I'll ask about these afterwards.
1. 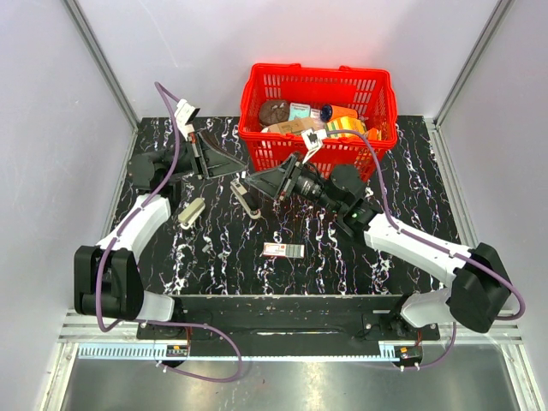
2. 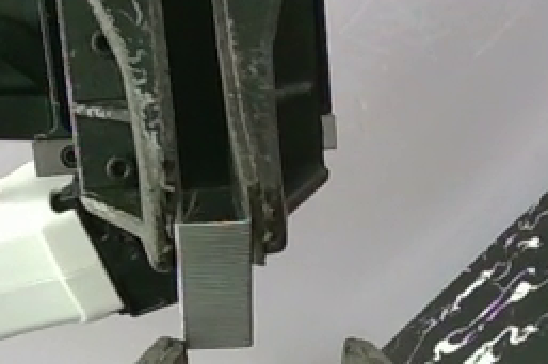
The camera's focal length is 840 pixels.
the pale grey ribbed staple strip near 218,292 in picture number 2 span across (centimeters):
1.2
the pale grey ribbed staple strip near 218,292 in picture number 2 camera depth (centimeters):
14.1
